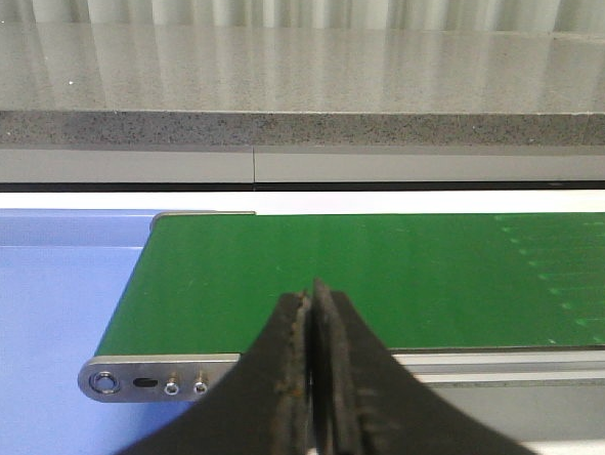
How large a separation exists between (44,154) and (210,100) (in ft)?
0.636

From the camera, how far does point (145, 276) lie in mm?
324

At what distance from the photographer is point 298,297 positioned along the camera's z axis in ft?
0.375

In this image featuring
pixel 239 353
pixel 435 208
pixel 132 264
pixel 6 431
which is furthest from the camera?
pixel 435 208

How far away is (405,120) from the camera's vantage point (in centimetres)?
54.8

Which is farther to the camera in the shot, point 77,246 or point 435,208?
point 435,208

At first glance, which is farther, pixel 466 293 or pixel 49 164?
pixel 49 164

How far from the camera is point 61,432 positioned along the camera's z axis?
30.3 cm

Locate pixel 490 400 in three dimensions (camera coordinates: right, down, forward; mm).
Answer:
(108, 99, 293)

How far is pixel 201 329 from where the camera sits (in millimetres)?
281

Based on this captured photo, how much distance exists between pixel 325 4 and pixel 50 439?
0.930m

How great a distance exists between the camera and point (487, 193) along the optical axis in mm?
566

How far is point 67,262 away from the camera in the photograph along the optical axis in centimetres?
45.3

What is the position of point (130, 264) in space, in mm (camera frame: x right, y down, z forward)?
(-152, 33, 449)

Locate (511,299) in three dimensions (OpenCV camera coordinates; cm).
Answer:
(12.6, 4.3, 30.4)

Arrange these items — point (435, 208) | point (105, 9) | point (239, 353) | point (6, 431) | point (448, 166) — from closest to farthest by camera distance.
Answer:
point (239, 353), point (6, 431), point (435, 208), point (448, 166), point (105, 9)

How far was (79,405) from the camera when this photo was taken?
0.320 m

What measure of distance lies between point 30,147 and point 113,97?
0.340 ft

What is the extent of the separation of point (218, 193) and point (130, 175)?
0.105 metres

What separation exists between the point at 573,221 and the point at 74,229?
1.401 feet

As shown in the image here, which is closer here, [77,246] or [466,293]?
[466,293]

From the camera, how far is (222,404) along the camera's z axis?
71 millimetres

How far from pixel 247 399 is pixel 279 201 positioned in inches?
19.21
